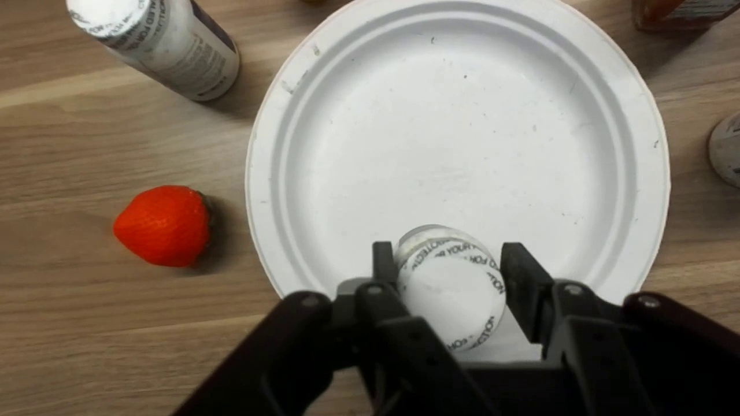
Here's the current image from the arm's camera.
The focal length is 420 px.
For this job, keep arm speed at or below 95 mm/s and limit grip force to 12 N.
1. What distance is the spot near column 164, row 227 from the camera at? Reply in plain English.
Roughly 21.6 cm from the viewpoint.
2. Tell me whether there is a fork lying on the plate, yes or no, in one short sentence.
No, there is no fork on the plate.
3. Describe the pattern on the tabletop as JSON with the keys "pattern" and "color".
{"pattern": "wood grain", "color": "brown"}
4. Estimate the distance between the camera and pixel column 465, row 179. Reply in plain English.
Pixel column 465, row 179 sits about 23.8 cm away.
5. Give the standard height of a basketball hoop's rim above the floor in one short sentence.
A standard basketball rim is 10 feet (about 3.05 metres) above the floor.
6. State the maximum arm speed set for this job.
95 mm/s
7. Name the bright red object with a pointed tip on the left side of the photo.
A strawberry
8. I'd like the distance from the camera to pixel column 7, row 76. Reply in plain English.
It's 27.7 cm away.
